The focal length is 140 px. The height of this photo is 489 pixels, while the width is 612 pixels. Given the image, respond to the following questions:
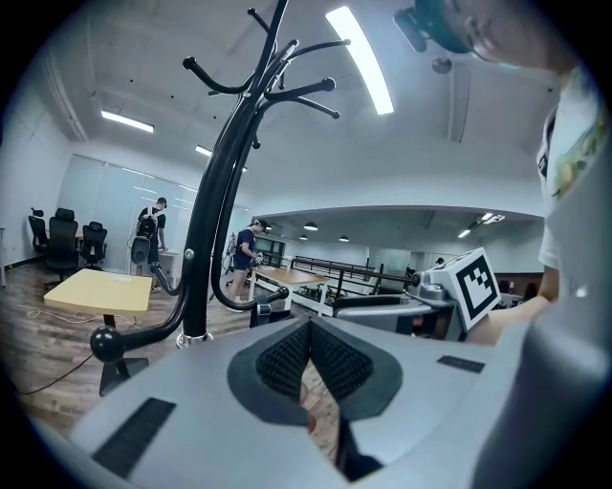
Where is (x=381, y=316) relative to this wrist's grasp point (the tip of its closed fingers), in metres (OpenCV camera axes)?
(0.064, 0.017, 0.012)

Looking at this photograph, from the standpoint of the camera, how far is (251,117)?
165mm

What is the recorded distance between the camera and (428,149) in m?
1.633

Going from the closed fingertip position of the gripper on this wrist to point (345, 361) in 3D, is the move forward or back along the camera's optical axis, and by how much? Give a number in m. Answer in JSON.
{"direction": "back", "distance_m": 0.046}

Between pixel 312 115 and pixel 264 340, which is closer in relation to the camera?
pixel 264 340

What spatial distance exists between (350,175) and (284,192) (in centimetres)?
177.1

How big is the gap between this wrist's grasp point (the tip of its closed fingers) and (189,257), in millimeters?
142

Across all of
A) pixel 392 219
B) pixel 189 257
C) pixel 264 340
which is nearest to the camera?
pixel 264 340

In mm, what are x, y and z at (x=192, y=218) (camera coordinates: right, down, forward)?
(-129, -29, 136)

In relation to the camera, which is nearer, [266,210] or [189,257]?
[189,257]

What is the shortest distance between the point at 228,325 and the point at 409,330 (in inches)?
86.74

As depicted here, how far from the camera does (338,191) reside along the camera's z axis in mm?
2681

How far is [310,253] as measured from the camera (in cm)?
542.2

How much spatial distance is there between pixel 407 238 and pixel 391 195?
350.9 centimetres

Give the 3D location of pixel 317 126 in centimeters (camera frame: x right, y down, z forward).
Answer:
(20.6, -220.6, 225.9)

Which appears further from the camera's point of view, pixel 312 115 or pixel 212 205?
pixel 312 115

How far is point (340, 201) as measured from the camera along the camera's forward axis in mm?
2658

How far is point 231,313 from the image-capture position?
202.1 centimetres

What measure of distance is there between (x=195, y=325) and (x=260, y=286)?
156.29 inches

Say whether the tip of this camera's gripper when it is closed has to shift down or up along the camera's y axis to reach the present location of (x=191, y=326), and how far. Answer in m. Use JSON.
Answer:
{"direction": "down", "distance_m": 0.049}

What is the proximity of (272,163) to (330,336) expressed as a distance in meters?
4.083

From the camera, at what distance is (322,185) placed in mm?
2902

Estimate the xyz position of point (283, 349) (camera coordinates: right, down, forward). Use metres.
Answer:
(-0.014, 0.062, 0.074)

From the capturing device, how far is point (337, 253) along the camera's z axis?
5.326m

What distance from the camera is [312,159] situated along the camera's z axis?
292.0cm

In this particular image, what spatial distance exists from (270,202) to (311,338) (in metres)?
4.166

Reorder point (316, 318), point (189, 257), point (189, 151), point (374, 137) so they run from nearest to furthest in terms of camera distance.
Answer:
point (316, 318), point (189, 257), point (374, 137), point (189, 151)
